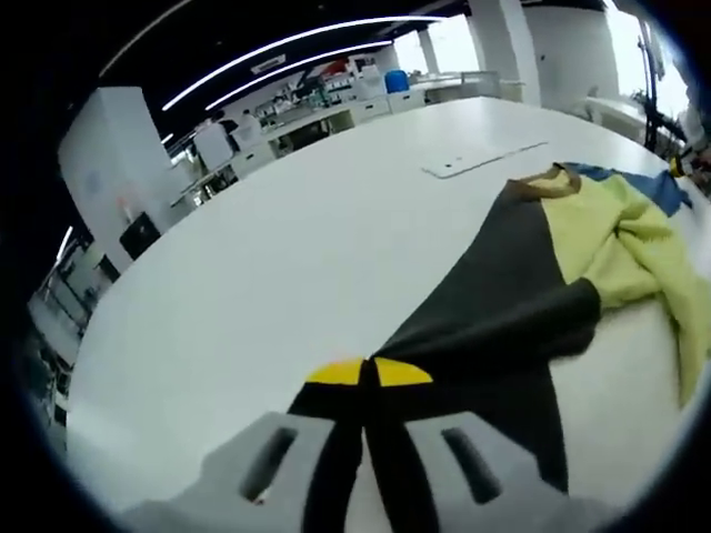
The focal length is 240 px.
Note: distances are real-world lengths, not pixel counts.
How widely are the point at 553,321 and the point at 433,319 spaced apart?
0.083 m

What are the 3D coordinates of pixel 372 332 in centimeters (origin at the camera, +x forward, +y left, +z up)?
(16.7, -0.5, -5.1)

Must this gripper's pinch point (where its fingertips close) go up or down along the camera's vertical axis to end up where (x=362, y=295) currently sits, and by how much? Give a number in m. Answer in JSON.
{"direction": "up", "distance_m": 0.023}

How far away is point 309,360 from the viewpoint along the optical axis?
0.536 ft

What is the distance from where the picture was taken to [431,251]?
20.9 centimetres

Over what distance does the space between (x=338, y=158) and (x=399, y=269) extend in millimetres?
405

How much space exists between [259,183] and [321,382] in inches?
24.71

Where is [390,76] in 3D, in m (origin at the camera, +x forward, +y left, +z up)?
(1.822, -0.245, 1.890)

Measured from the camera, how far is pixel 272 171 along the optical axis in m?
0.630

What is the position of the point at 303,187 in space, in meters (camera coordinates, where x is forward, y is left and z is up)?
(0.433, 0.122, 0.148)

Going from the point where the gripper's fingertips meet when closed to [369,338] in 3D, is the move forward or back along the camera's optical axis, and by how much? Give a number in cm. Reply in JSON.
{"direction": "forward", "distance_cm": 4.0}

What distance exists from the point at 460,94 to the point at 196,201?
3119 mm

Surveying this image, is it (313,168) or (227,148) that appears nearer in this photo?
(313,168)

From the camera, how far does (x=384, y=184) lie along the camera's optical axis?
332mm

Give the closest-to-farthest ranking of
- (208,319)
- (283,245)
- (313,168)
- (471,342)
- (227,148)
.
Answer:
1. (471,342)
2. (208,319)
3. (283,245)
4. (313,168)
5. (227,148)

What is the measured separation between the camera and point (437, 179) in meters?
0.304

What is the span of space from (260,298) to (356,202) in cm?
17.8

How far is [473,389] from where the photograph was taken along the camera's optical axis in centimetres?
11.3

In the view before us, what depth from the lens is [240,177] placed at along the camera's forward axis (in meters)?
1.689

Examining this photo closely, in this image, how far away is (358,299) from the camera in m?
0.194

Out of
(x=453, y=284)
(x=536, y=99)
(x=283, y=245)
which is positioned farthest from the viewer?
(x=536, y=99)

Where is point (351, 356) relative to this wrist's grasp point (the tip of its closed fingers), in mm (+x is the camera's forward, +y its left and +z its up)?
(33, 8, -16)

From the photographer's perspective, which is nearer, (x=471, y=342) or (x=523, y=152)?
(x=471, y=342)

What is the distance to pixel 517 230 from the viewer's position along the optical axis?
0.189 m

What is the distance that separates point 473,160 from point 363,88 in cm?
210.2

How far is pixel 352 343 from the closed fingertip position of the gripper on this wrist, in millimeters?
42

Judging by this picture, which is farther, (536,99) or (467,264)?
(536,99)
